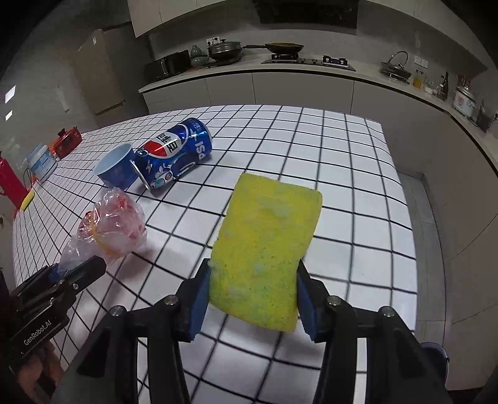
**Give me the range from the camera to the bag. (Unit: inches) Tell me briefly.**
Along the camera's viewing axis, the bag is 5.1 inches out.

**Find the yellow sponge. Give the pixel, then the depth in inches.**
[264, 245], 4.4 inches

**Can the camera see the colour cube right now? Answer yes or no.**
no

